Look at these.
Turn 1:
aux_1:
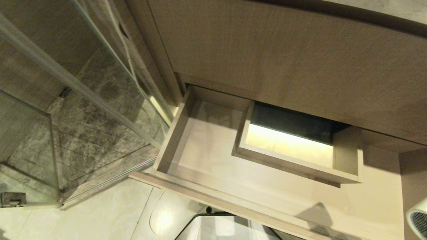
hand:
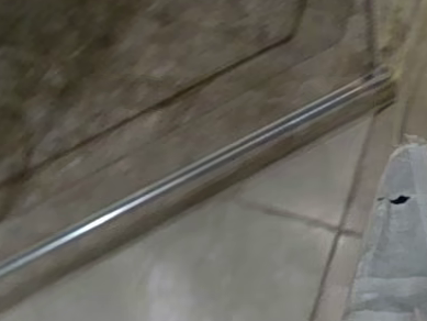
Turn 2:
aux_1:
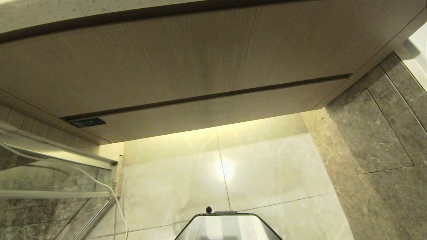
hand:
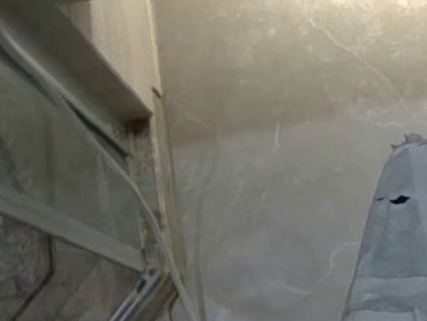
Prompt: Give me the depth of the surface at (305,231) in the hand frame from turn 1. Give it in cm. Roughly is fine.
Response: 81 centimetres

